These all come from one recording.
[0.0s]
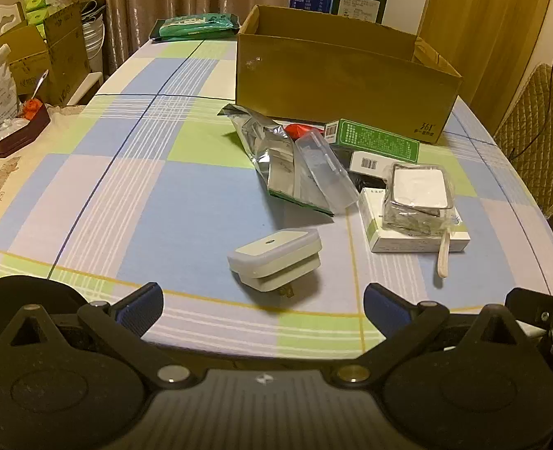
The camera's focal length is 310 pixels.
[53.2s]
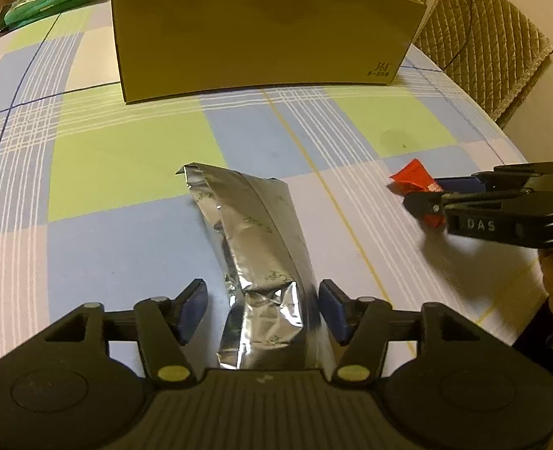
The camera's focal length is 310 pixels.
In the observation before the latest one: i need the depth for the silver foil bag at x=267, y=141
309 millimeters.

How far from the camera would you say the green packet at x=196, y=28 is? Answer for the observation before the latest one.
587 millimeters.

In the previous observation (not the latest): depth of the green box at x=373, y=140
353 millimeters.

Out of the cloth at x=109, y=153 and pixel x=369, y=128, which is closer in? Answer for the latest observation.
The cloth at x=109, y=153.

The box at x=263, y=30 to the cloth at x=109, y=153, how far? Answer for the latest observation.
170 millimeters.

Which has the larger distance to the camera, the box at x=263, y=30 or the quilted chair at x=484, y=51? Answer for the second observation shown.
The quilted chair.

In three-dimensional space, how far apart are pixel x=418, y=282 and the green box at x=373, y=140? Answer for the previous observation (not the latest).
175 millimeters.

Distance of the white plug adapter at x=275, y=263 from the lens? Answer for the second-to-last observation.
211 millimeters.

